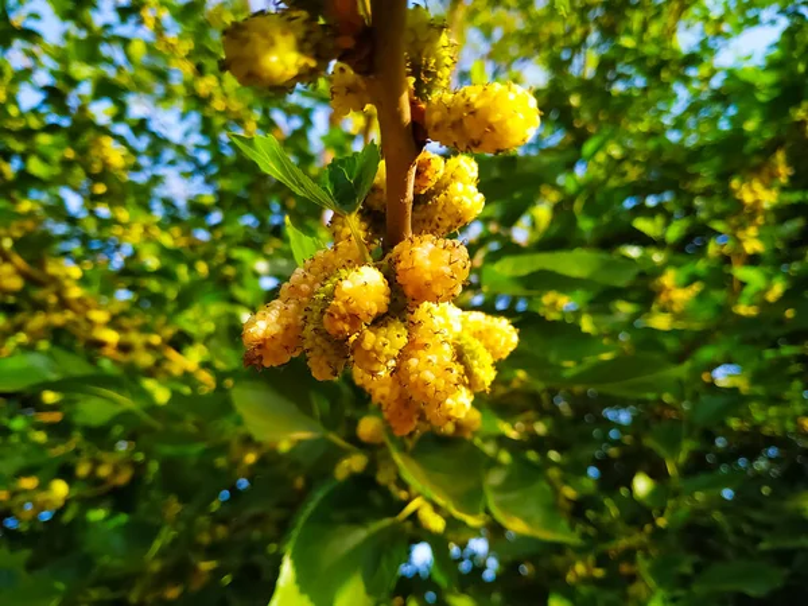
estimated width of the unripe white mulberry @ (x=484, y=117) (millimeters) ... 12
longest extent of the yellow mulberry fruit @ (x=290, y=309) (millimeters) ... 29
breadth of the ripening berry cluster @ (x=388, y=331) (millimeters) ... 44
